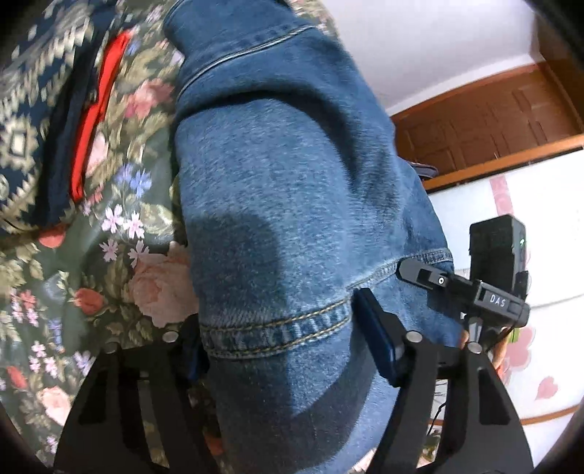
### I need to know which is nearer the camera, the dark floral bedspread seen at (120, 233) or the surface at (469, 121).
The dark floral bedspread seen at (120, 233)

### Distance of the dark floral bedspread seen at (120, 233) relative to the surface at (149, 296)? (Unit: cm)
3.9 cm

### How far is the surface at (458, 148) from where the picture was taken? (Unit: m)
1.330 m

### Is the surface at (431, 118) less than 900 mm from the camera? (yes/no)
No

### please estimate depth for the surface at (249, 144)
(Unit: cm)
9.5 cm

